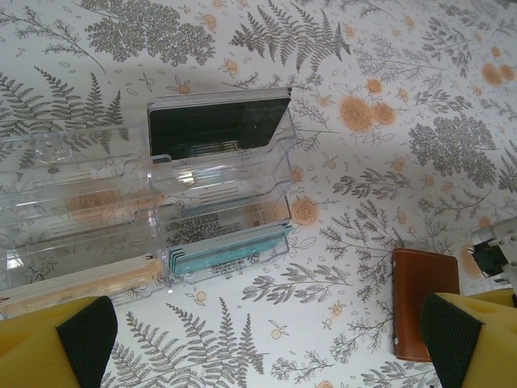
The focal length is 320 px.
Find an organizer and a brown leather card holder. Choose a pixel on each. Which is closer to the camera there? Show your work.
Organizer: at (105, 216), depth: about 25.4 cm
Brown leather card holder: at (422, 272), depth: about 32.1 cm
Comparison: 25.4 < 32.1
Closer: organizer
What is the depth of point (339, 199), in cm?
33.0
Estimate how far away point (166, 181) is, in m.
0.278
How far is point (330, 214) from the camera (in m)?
0.322
